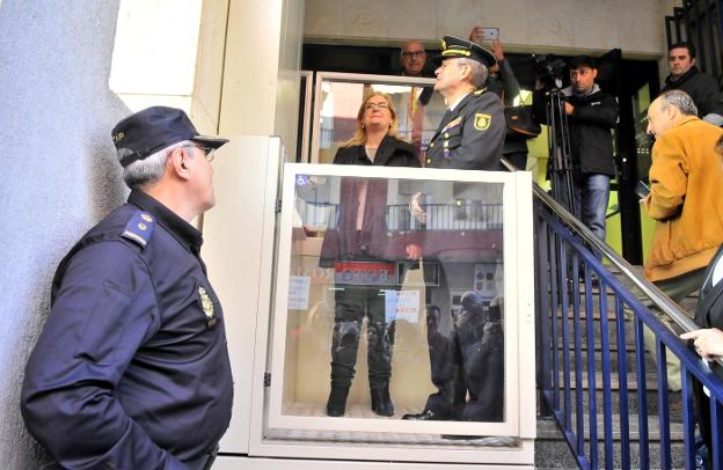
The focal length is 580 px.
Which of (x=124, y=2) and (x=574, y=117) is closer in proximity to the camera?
(x=124, y=2)

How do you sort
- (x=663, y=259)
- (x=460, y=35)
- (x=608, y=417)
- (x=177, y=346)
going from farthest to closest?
(x=460, y=35), (x=663, y=259), (x=608, y=417), (x=177, y=346)

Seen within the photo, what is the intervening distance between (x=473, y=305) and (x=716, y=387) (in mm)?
964

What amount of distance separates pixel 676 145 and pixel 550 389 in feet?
4.46

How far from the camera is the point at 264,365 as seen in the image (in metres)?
2.24

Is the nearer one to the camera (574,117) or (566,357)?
(566,357)

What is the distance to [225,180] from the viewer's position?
2.38m

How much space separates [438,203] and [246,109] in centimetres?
115

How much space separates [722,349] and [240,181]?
70.0 inches

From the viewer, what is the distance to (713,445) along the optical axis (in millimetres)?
1644

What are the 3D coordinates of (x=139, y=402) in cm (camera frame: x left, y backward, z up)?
(47, -121, -35)

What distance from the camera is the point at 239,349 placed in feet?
7.34

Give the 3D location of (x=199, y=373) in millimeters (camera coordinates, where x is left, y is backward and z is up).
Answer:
(366, -1305, -314)

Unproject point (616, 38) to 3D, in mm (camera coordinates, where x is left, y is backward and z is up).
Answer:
(-2489, -5609, 1913)

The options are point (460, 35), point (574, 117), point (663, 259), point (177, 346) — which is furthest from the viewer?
point (460, 35)

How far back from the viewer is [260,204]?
7.72 ft

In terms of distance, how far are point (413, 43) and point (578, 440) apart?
3.48 m

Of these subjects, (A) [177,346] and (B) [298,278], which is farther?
(B) [298,278]

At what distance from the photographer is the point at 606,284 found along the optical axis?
233cm

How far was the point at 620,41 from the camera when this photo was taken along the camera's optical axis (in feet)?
18.4

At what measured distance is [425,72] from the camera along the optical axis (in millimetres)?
4930

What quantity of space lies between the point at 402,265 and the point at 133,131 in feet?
4.16

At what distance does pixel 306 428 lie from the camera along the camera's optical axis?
227cm
